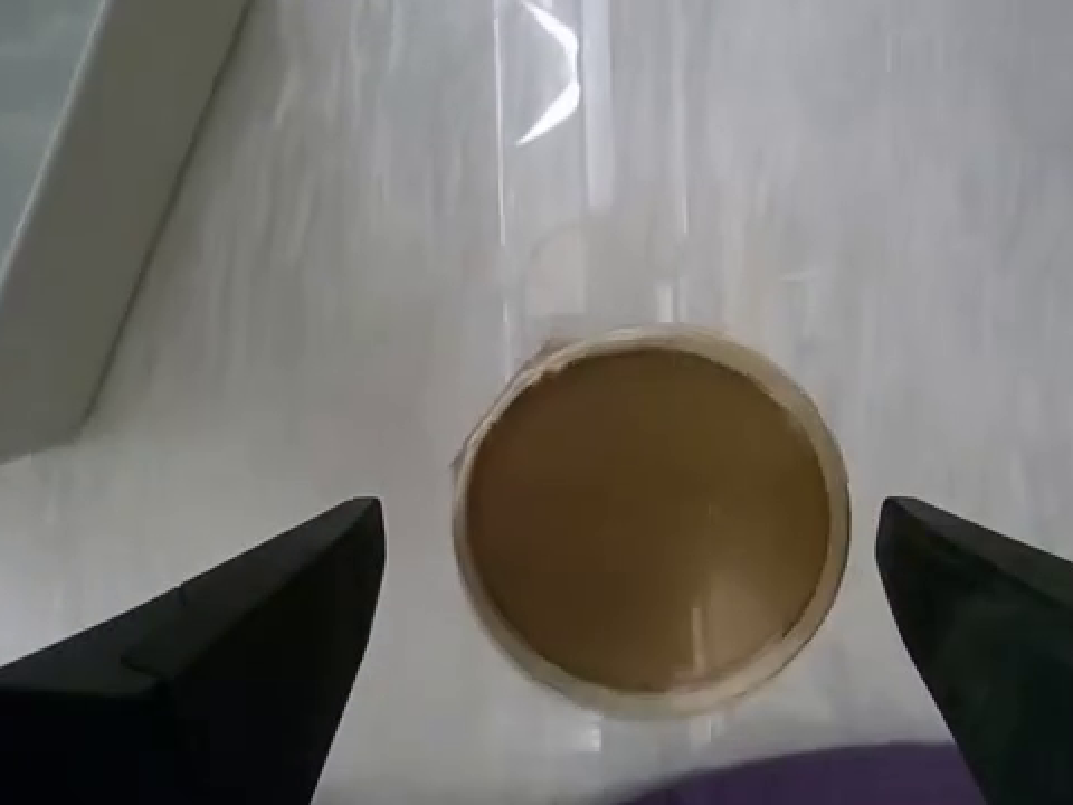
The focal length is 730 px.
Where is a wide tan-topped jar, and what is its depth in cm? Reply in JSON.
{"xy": [649, 519], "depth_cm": 10.6}
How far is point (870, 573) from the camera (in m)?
0.232
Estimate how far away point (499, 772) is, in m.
0.234
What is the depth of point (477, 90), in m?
0.216
